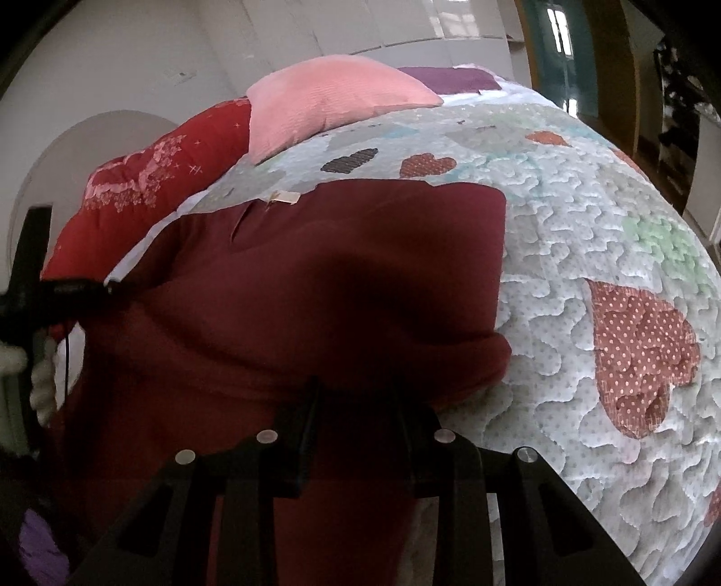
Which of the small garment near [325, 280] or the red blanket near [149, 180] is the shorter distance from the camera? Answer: the small garment
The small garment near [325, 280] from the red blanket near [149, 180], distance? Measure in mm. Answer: ~580 mm
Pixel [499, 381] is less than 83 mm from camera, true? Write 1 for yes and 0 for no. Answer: 0
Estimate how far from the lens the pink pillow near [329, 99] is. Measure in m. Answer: ~0.415 m
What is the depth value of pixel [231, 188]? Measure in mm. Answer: ~427 mm
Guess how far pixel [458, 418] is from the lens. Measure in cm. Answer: ~10.6 cm
